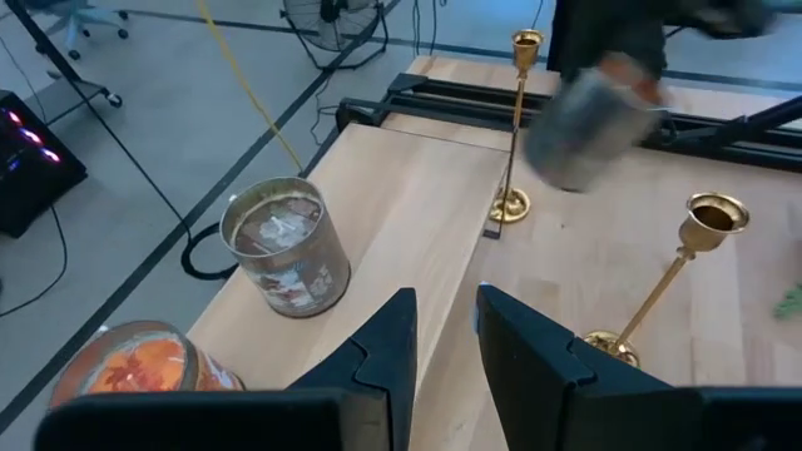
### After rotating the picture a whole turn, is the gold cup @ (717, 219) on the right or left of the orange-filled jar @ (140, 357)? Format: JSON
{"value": "right"}

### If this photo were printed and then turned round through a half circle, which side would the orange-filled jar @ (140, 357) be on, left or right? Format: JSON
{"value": "right"}

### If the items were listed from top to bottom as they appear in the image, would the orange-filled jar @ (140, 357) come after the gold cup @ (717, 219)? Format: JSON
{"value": "yes"}

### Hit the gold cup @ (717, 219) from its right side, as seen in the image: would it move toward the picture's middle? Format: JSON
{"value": "yes"}

